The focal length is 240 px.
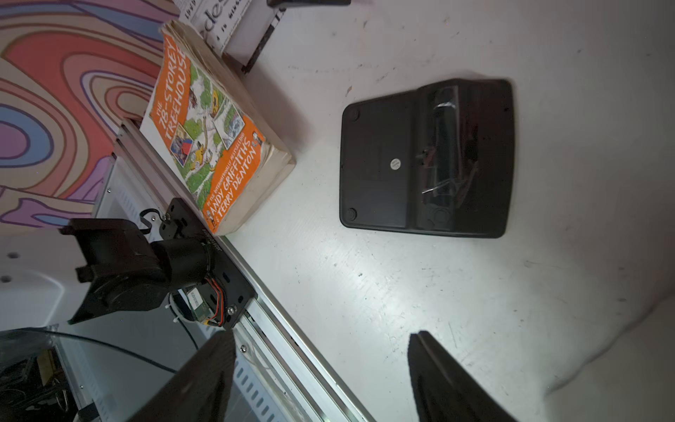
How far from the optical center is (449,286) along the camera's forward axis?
215 millimetres

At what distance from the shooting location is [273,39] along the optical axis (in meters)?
0.295

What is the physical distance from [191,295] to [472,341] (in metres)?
0.352

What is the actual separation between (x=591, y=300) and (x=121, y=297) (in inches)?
15.54

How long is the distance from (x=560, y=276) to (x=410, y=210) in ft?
0.392

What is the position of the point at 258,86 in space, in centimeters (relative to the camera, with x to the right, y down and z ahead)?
(-8.8, -14.9, 30.6)

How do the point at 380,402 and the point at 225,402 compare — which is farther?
the point at 380,402

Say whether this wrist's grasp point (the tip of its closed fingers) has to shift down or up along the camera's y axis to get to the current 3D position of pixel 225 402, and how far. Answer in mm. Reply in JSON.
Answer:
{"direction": "down", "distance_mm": 18}

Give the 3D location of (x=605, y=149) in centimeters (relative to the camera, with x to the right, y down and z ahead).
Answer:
(20.1, -4.1, 17.0)

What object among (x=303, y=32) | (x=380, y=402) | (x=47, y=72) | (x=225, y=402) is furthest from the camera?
(x=47, y=72)

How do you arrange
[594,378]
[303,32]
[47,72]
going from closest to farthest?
[594,378] → [303,32] → [47,72]

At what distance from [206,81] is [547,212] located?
0.336 metres

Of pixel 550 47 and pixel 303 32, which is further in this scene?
pixel 303 32

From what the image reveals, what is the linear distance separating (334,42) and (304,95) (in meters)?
0.061

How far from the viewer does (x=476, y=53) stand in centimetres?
20.4

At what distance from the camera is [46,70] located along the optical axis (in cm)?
33.9

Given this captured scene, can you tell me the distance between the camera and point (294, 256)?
28.6 cm

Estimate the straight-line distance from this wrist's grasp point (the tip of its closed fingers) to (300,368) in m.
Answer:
0.225

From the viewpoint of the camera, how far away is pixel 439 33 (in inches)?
8.54

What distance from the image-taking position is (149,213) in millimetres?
381

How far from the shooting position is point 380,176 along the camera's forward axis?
0.739 feet

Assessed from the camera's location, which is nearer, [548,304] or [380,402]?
[548,304]

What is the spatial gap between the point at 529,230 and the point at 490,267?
1.59 inches

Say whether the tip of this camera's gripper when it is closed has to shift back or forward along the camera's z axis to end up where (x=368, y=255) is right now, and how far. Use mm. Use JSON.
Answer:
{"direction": "forward", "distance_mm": 153}

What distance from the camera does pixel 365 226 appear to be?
0.234 metres

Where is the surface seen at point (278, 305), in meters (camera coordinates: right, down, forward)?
(-0.059, 0.110, 0.295)

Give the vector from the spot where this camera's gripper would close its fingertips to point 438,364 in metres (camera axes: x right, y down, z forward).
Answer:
(0.032, -0.010, -0.027)
